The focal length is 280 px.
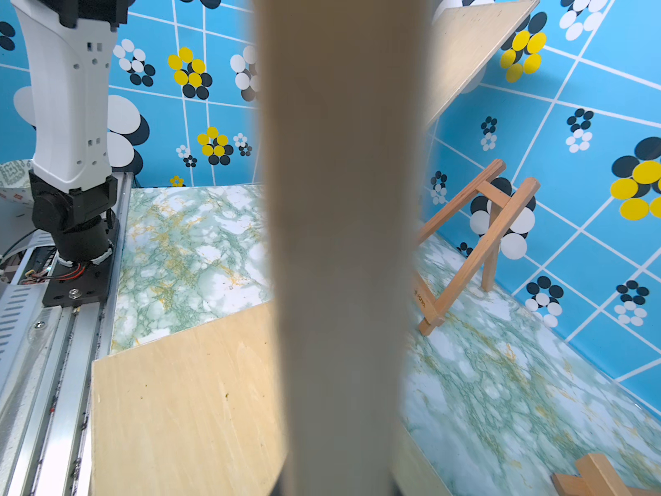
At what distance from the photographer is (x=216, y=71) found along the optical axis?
0.631 m

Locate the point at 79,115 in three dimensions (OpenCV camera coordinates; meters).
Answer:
(-0.289, -0.141, 0.307)

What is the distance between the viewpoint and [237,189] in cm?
71.1

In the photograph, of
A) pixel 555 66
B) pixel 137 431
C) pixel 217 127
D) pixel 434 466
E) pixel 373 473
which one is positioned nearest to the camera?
pixel 373 473

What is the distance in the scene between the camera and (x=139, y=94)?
1.932 feet

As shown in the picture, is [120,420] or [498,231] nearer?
[120,420]

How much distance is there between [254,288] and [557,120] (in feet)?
2.040

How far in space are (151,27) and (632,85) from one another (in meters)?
0.855

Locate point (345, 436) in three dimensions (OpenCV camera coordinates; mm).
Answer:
(4, 42, 68)

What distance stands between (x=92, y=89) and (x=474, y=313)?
2.222ft

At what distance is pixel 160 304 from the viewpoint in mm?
405

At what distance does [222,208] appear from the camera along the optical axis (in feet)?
2.054

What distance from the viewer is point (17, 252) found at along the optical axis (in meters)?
0.385

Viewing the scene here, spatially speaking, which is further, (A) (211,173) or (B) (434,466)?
(A) (211,173)

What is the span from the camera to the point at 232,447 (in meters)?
0.291

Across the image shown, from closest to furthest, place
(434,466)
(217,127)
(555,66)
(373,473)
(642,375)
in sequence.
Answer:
(373,473)
(434,466)
(642,375)
(555,66)
(217,127)

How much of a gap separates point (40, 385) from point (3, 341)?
0.263 feet

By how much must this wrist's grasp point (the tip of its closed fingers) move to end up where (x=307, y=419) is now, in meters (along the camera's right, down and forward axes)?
(-0.004, -0.010, -0.029)

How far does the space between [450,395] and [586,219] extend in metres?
0.387

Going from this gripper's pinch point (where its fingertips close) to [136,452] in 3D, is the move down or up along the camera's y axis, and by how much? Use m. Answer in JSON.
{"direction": "down", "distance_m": 0.137}

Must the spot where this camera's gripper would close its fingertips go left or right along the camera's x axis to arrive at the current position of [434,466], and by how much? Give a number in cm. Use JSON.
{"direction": "right", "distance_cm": 12.3}

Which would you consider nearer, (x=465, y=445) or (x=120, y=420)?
(x=120, y=420)

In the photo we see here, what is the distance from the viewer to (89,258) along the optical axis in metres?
0.411

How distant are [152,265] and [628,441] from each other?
0.772 metres

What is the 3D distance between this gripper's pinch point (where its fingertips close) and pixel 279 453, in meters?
0.260

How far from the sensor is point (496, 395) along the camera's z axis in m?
0.427

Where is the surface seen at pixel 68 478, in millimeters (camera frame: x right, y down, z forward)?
(-237, 193, 247)
